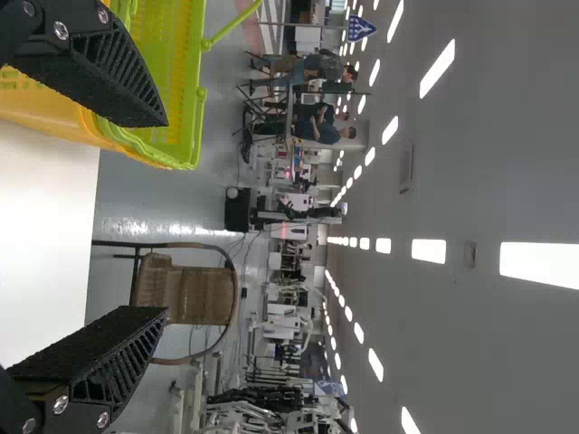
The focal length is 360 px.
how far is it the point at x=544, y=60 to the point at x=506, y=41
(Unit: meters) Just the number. 0.65
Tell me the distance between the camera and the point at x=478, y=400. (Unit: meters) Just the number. 3.12
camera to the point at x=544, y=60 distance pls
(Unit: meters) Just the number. 2.60
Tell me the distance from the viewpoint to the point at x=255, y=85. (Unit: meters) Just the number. 5.38
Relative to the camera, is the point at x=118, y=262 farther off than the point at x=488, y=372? no
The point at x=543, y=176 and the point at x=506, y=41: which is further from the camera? point at x=506, y=41
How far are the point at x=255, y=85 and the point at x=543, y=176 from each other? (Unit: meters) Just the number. 4.08
